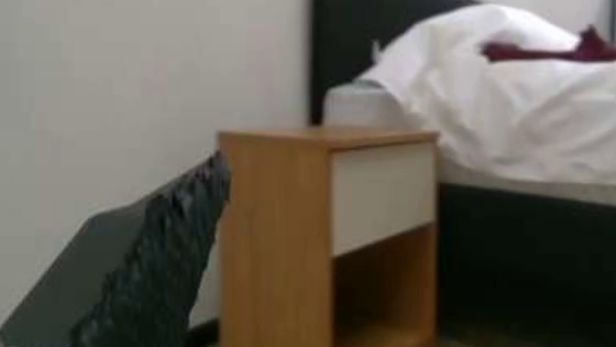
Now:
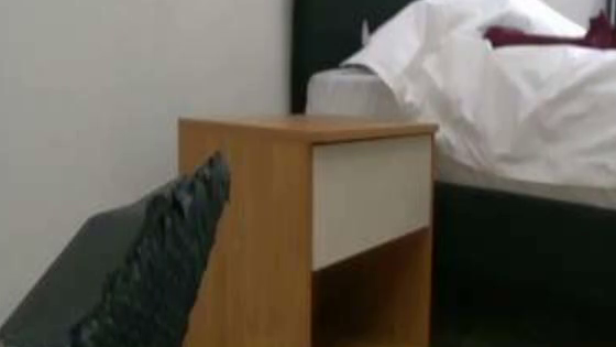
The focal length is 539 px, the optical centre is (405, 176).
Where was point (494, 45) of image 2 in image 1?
[490, 61]
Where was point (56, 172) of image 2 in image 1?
[114, 179]
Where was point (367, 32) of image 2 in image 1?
[378, 50]
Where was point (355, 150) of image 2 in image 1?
[367, 155]
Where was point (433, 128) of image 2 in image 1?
[436, 135]
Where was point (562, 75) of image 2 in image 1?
[548, 86]
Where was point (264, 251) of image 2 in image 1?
[292, 242]
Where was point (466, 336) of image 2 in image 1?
[470, 322]
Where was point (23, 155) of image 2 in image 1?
[88, 165]
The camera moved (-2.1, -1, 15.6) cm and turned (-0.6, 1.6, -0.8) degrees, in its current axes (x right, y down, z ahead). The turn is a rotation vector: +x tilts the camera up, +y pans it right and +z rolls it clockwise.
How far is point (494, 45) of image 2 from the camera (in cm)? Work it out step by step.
In image 1: (490, 61)
Lens distortion: small, but non-square pixels can throw off triangulation
Estimated depth ≈ 122.8 cm
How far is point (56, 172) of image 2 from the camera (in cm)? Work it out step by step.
In image 1: (114, 179)
Lens distortion: small
Without the rotation = (114, 179) rotated by (0.6, -1.6, 0.8) degrees = (94, 169)
Shift in x = 94 − 56 = 38 px
Pixels from centre = 94 − 405 = -311 px
Depth = (focal length × move right − pixels from centre × move ahead) / shift = (539 × (-2.1) − (-311) × 15.6) / 38 = (-1131.9 − (-4851.6)) / 38 = 3719.7 / 38 = 97.9 cm
